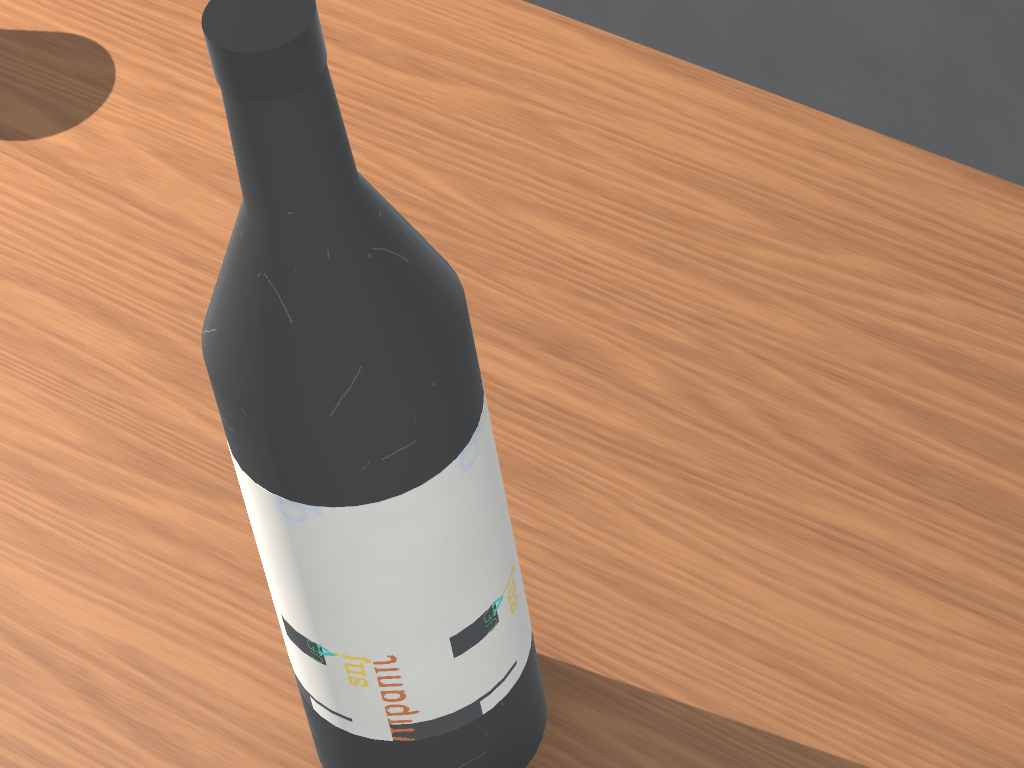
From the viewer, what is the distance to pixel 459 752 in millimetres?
1030

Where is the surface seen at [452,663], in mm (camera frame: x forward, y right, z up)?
(1000, -18, -84)

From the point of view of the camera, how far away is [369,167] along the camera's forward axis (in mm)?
1259

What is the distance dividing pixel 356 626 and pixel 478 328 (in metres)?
0.233

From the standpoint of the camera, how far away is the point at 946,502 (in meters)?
1.110

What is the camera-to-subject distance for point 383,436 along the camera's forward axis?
0.923 meters

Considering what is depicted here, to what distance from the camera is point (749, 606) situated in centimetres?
109.1

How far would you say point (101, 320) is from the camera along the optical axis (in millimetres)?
1221

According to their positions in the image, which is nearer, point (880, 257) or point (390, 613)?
point (390, 613)

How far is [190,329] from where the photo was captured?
1.212 m

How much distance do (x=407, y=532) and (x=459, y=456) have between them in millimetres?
27

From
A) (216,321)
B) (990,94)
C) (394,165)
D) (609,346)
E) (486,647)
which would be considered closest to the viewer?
(216,321)

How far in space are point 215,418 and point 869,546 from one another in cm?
24.0

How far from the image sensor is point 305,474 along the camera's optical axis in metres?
0.933

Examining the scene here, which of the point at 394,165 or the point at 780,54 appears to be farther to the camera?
the point at 780,54

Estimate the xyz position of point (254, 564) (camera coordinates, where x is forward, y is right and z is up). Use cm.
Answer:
(113.1, -8.7, -6.1)

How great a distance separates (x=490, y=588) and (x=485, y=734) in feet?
0.196

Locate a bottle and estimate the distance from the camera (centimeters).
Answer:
[360,431], 91.9 centimeters
